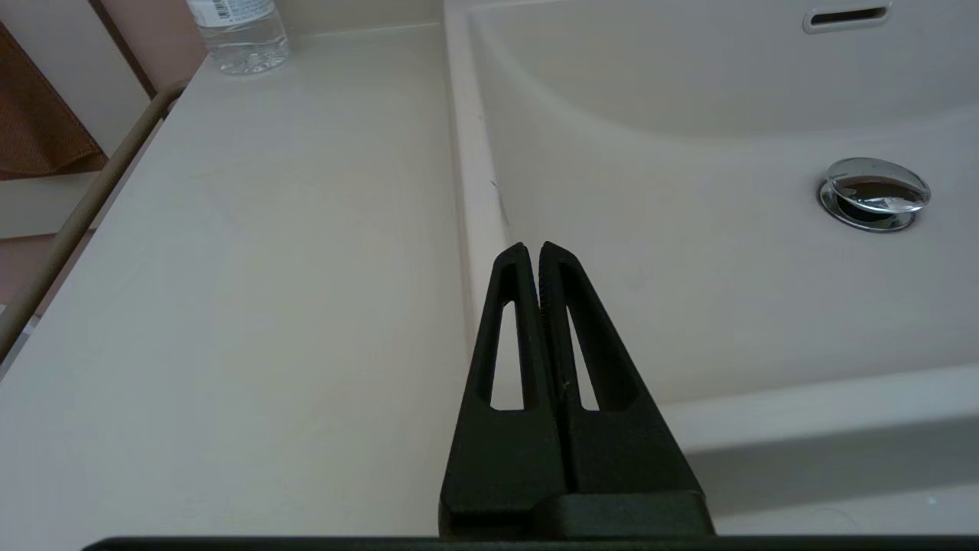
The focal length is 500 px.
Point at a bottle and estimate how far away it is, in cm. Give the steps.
Position in the image: (239, 24)
Endpoints: (203, 37), (286, 37)
Span in pixels = 286 − 203 = 83 px
True span ≈ 7.2 cm
Distance from the camera = focal length × true span / span in pixels = 500 × 7.2 / 83 = 43.4 cm
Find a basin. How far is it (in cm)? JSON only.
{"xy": [658, 119], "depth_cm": 41.4}
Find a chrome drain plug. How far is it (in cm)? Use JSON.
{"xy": [875, 193], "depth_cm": 35.7}
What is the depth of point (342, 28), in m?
0.53
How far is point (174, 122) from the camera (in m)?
0.44
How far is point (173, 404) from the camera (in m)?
0.27
